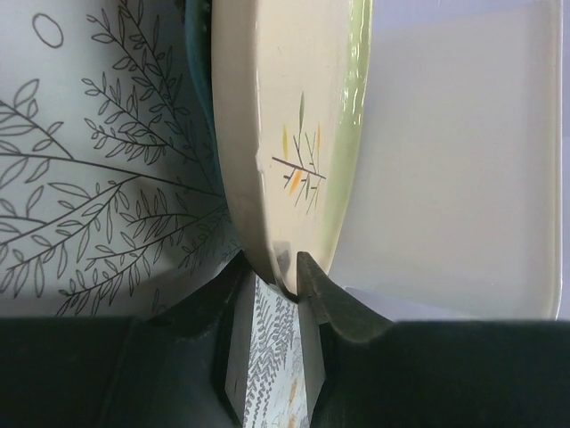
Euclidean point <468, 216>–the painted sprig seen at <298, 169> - 0.151 m.
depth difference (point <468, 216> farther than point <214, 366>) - 0.171 m.
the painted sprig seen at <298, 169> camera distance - 0.149 m.
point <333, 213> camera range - 0.222 m.
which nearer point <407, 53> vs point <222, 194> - Point <222, 194>.
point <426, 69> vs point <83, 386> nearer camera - Point <83, 386>.
